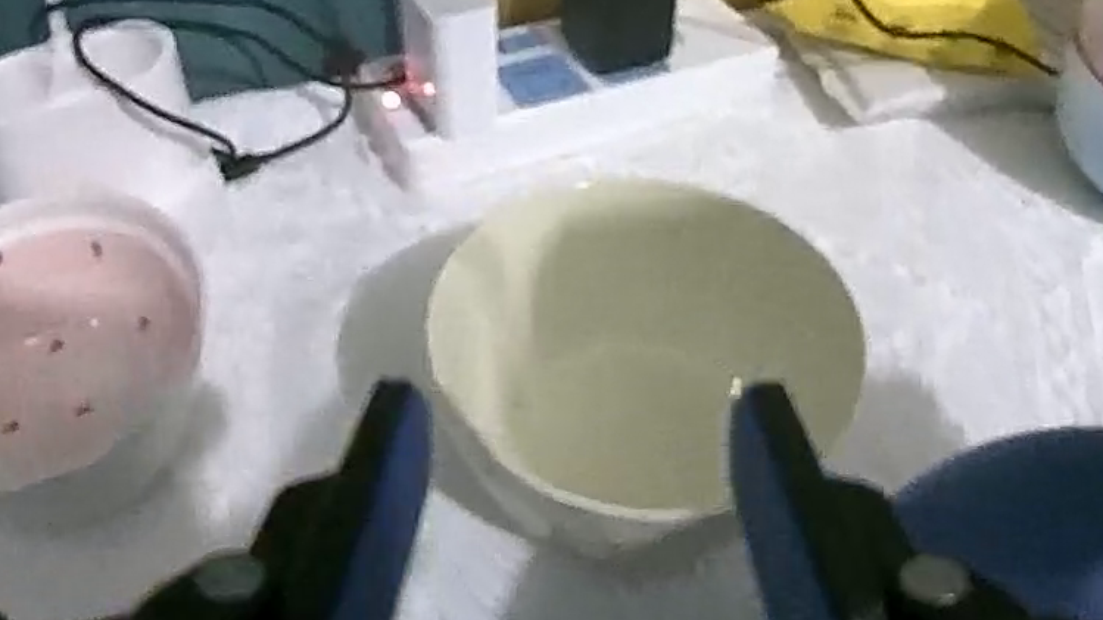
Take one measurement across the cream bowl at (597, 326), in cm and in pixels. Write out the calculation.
Real size ≈ 10.8 cm
Edge pixels: (583, 187), (708, 518)
Size in the image = √((708 − 583)² + (518 − 187)²) = 354 px
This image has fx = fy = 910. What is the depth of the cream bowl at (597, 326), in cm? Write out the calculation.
Depth = focal length × real size ÷ size in the image = 910 × 10.8 ÷ 354 = 27.8 cm
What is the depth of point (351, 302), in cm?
32.0
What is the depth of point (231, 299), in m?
0.316
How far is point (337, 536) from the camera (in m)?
0.087
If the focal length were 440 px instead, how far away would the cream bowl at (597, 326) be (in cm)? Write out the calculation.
Depth = focal length × real size ÷ size in the image = 440 × 10.8 ÷ 354 = 13.4 cm
